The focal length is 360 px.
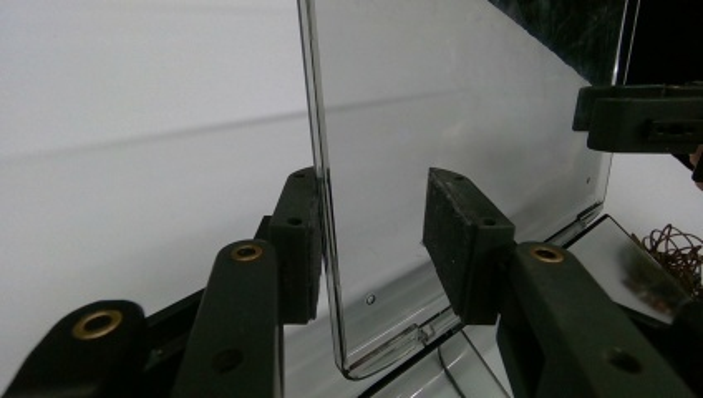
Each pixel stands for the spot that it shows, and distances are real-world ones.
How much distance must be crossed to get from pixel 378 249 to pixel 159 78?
6.91 inches

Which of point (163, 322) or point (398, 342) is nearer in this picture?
point (163, 322)

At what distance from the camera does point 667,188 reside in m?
0.353

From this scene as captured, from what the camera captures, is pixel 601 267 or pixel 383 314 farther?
pixel 601 267

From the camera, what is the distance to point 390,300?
4.32 inches

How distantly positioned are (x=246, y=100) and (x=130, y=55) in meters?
0.069

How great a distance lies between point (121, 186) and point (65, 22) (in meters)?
0.124

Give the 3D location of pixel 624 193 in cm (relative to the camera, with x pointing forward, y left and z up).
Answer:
(31.7, -24.2, 0.5)

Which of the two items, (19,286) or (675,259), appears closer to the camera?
(19,286)

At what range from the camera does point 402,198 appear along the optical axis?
0.350 feet

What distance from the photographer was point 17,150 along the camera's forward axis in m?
0.152

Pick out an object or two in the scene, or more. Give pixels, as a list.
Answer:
- lid (465, 108)
- brownish coil (675, 249)

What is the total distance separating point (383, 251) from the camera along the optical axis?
0.107 m

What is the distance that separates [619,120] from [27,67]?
0.280m

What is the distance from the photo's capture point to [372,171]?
9.8 cm

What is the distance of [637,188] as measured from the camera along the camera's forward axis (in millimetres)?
331

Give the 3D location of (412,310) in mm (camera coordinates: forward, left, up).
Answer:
(113, -19, -35)

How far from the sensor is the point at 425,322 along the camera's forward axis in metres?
0.112
